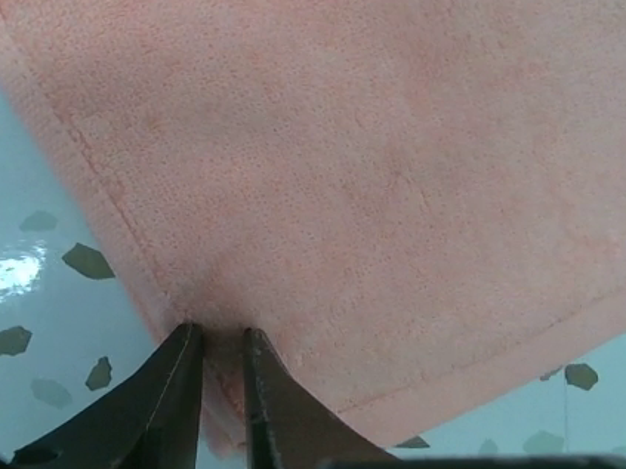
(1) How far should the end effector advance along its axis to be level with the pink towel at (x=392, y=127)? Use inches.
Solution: Approximately 1.4 inches
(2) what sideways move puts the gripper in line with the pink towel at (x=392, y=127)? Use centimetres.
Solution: Right: 4.3 centimetres
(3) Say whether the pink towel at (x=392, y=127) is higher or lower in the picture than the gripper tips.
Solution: Higher
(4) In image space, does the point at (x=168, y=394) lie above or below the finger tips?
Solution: Below
